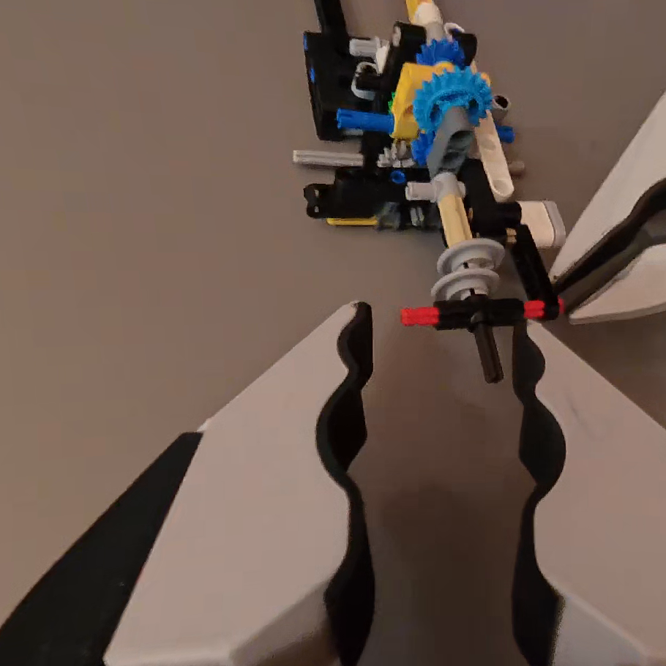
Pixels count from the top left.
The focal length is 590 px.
depth to pixel <620, 440> ... 0.08 metres
pixel <117, 415> ↔ pixel <620, 440> distance ... 0.13 metres
depth at pixel <31, 659> ... 0.07 metres
pixel <491, 20> vs pixel <446, 284> depth delta ... 0.12 metres
